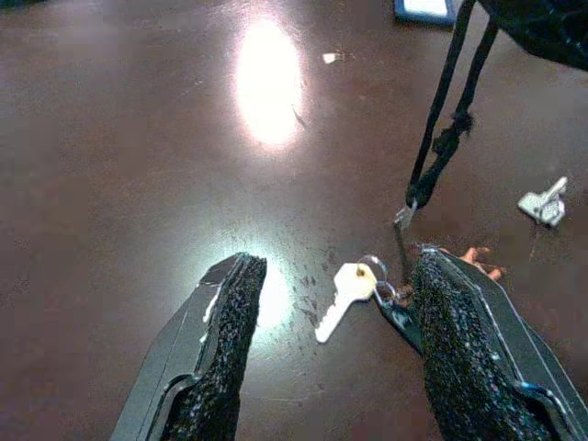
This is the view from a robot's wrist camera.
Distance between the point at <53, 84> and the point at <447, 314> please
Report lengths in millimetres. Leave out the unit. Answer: 353
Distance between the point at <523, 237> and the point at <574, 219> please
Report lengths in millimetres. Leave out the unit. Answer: 41
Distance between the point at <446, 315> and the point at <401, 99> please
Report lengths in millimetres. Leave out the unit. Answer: 265
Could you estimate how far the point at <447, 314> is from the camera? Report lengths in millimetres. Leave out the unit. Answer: 81
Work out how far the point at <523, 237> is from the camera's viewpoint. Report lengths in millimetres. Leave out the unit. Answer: 223
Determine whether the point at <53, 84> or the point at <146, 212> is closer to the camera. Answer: point at <146, 212>
